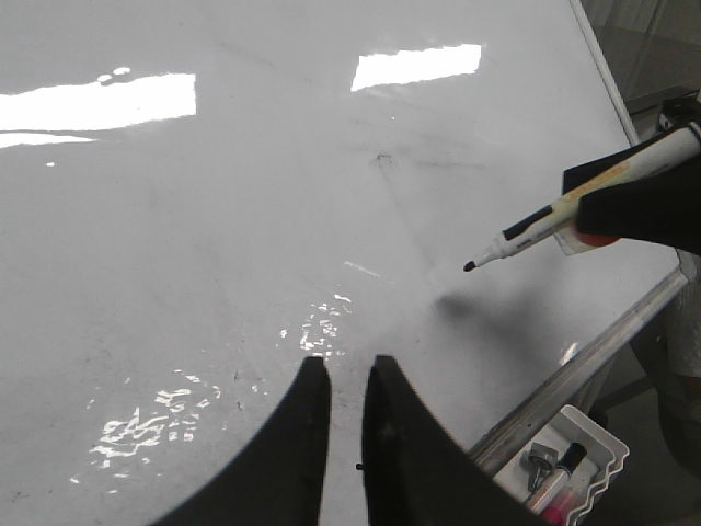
[request] How far would I have to move to get from the white tray seen at (597,439) to the marker seen at (542,225) in a straight line (mm)? Just the number.
[reply] 363
[request] i need the depth for the white tray seen at (597,439)
I need it in mm. Just the number.
[reply] 554
[request] Now determine: the point at (561,339) or the marker seen at (542,225), which is farther from the camera?
[reply] point at (561,339)
[request] What's the distance to the point at (358,109) from the camera position (mm)? Just the number.
[reply] 327
[request] camera to the point at (105,152) longer than camera to the point at (449,392)? Write 1 for yes and 0 for no.
[reply] 0
[request] Does the point at (77,338) appear closer to the camera than the point at (559,155) in this picture? Write 1 for yes and 0 for no.
[reply] 1
[request] What's the camera depth reading for the point at (61,460) (mm)? Just the number.
[reply] 194
[request] How far off is the point at (105,152) from the point at (358,109) (mm)? Just the number.
[reply] 152
